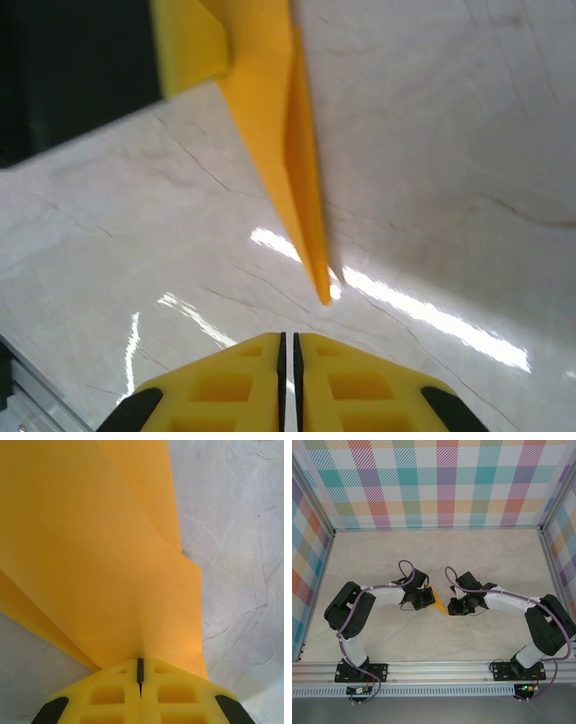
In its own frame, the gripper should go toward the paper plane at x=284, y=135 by 0 cm to the left and 4 cm up.
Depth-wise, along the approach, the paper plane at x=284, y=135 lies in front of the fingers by 6 cm.
